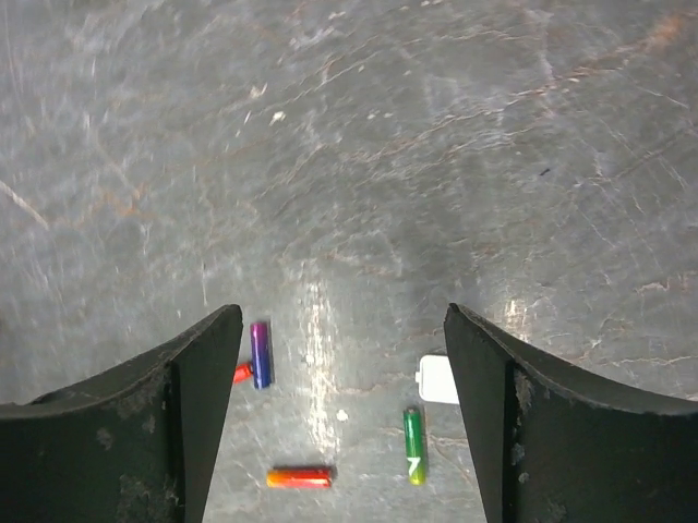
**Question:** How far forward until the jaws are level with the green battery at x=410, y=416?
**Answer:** 0.9 centimetres in the pointing direction.

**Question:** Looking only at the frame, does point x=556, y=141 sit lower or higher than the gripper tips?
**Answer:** In the frame, point x=556, y=141 appears higher than the gripper tips.

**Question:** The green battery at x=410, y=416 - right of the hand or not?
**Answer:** Yes

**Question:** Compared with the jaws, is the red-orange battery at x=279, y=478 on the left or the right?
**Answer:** Should be left.

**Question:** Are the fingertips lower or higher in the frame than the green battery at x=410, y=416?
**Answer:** The fingertips are higher in the frame.

